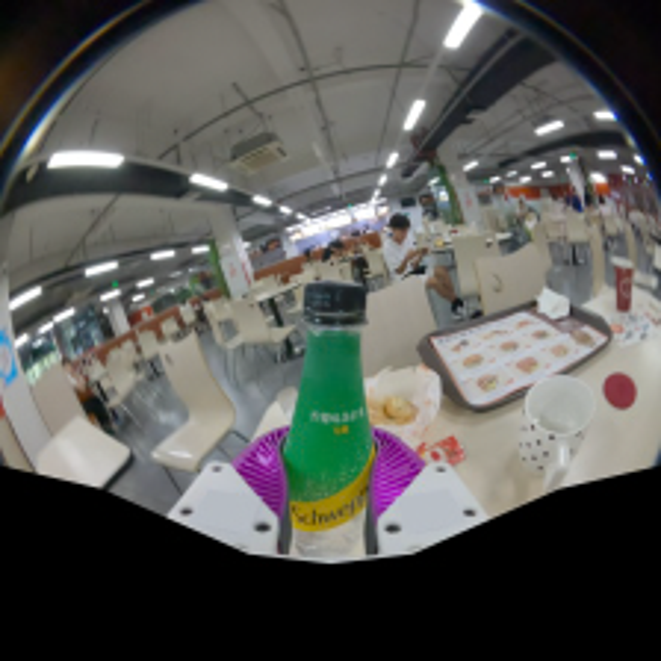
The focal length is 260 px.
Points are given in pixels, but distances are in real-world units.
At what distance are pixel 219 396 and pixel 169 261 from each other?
7.389 meters

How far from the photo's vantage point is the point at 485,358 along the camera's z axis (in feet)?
1.365

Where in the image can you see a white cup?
[559,429]

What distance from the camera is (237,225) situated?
21.560 feet

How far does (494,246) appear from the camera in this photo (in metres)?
1.469

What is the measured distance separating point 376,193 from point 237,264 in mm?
4460

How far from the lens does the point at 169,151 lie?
2.642m

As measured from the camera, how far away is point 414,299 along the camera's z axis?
71.1 cm

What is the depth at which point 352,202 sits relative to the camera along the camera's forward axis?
682.6 cm

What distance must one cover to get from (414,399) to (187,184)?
4.588 metres

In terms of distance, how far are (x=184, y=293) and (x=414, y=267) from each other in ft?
23.414

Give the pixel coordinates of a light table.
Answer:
(606, 473)

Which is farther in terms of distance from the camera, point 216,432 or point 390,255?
point 390,255

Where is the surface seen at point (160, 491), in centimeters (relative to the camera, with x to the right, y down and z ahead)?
(-127.5, 120.8, 127.6)

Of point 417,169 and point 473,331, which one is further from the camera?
point 417,169

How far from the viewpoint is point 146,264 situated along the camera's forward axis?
5.947m

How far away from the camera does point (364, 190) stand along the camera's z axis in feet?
22.054

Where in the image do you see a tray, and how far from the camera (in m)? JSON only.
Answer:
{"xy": [520, 358], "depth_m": 0.365}

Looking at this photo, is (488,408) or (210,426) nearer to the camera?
(488,408)

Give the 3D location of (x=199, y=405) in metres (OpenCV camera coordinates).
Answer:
(-0.687, 0.396, 1.165)

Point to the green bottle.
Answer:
(329, 444)
